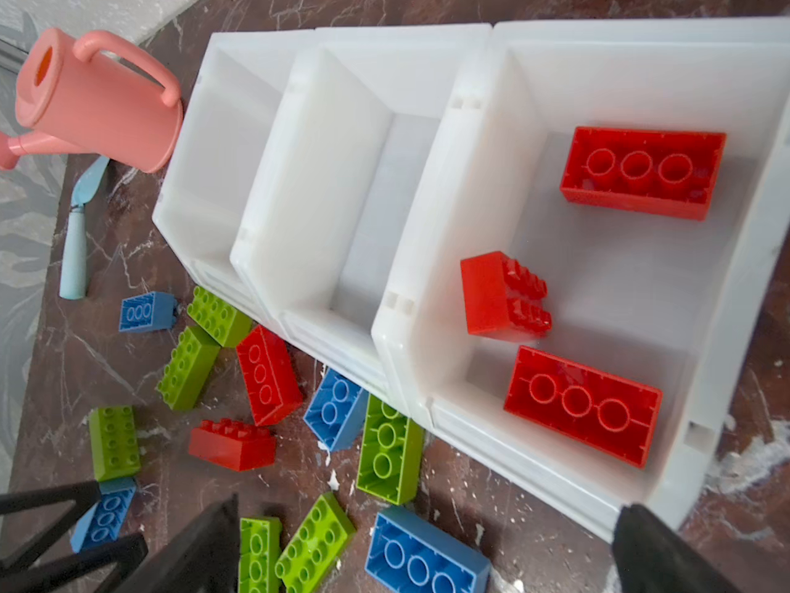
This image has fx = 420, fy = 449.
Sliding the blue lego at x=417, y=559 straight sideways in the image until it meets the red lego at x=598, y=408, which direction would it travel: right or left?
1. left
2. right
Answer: 2
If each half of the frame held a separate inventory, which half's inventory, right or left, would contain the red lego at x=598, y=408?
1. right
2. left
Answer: 1
